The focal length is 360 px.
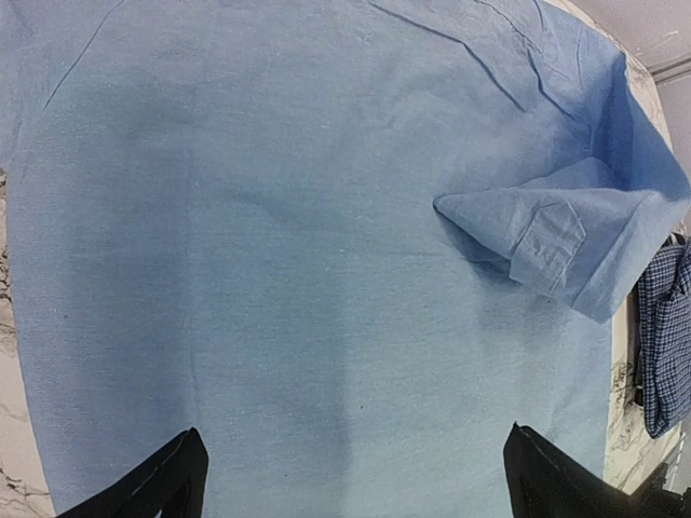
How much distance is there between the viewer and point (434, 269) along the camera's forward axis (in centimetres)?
21.0

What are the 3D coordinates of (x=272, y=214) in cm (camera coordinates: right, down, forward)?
(-3.9, -2.5, 17.4)

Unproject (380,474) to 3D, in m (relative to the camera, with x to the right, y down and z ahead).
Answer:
(0.017, 0.123, 0.191)

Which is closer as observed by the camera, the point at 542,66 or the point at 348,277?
the point at 348,277

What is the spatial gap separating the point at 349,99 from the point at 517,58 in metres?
0.162

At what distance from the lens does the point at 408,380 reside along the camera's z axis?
201 mm

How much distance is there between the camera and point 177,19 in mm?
152

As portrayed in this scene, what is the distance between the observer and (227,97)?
0.163 m

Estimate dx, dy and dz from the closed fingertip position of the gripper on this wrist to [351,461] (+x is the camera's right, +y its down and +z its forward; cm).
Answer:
(-0.1, 5.6, 9.2)

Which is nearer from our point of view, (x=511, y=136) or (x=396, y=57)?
(x=396, y=57)

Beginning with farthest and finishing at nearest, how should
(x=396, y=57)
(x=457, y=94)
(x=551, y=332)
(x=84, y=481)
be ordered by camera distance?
(x=551, y=332), (x=457, y=94), (x=396, y=57), (x=84, y=481)

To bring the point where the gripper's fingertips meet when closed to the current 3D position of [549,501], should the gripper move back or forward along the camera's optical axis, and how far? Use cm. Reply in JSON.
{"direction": "back", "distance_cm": 2.6}

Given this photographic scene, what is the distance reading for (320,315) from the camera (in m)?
0.182

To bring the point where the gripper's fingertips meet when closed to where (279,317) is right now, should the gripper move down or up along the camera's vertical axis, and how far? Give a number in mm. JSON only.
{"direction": "up", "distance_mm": 28}

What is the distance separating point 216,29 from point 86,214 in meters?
0.118

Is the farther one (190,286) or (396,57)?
(396,57)

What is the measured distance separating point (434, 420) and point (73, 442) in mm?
204

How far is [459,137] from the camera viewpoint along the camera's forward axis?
8.84 inches

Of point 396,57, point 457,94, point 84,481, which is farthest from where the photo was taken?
point 457,94

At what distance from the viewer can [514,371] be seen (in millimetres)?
236

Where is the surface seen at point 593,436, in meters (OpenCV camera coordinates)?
(0.228, 0.161, 0.266)

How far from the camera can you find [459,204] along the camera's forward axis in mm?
209

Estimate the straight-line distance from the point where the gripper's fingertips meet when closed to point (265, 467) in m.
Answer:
0.100

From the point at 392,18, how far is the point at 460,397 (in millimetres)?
245

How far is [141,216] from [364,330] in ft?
0.414

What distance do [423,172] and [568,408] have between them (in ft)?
0.759

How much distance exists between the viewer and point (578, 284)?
6.89 inches
